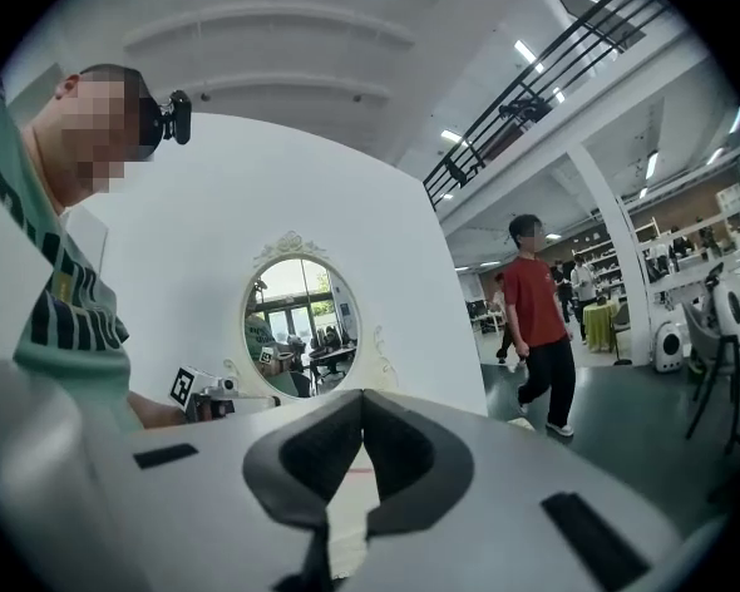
Q: Tell me how far into the scene the surface at (453, 281) sits, measured from the camera. I need it in millimeters.
A: 1056
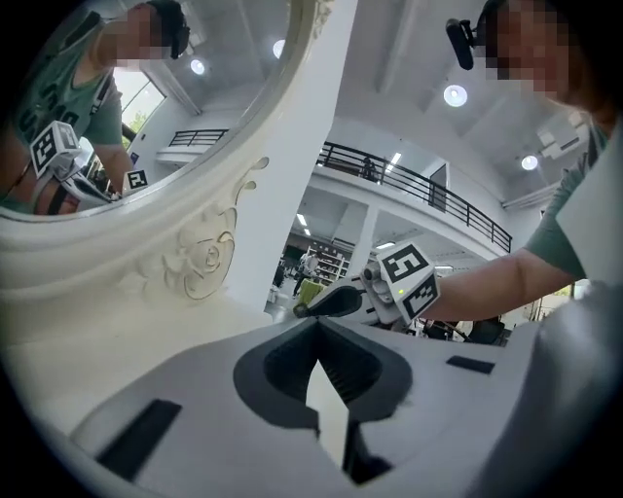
Q: Tell me how far into the scene the surface at (181, 252) sits, measured from the camera. I need it in millimeters.
A: 160
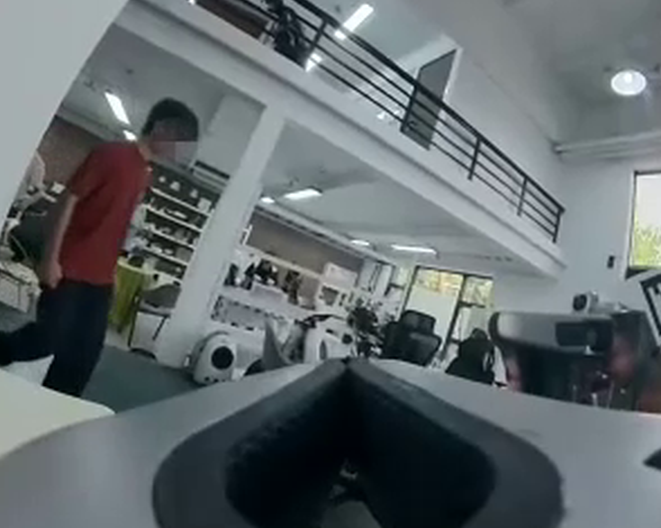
Q: Tell me how far into the scene the surface at (545, 259) sits, measured from the camera. I need it in millimeters.
A: 4907
